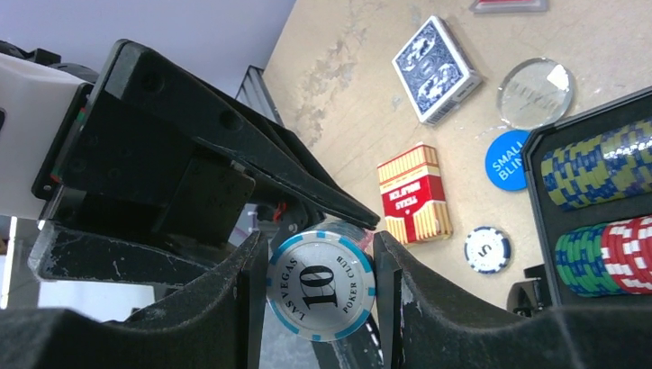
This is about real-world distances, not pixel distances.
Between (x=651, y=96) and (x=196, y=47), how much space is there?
0.682 m

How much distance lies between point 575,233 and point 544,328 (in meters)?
0.223

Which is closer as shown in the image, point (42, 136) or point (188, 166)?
point (42, 136)

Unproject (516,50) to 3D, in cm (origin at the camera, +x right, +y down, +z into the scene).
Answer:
(16.2, -11.3, 33.3)

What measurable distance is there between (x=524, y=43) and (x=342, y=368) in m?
0.390

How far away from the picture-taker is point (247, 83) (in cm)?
78.5

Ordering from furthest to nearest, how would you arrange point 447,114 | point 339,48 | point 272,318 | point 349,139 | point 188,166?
1. point 272,318
2. point 339,48
3. point 349,139
4. point 447,114
5. point 188,166

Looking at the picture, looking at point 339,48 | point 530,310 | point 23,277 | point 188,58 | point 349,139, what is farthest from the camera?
point 23,277

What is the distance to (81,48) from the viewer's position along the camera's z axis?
64.5 cm

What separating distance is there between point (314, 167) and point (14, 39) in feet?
2.143

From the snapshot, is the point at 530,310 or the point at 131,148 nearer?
the point at 131,148

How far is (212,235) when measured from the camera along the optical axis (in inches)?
8.22

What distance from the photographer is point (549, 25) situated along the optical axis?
0.312 metres

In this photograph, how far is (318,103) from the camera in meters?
0.577

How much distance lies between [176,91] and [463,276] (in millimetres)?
296

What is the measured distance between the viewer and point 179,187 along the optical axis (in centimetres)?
18.4

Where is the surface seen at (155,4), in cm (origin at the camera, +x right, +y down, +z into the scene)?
(-27.8, -29.2, 64.1)

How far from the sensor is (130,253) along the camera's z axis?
15.7cm

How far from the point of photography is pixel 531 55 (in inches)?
12.67

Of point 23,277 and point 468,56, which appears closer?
point 468,56

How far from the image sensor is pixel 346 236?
0.140 metres

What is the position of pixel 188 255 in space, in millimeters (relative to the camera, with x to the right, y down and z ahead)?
(-60, 31, 169)

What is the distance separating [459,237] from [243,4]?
560 mm
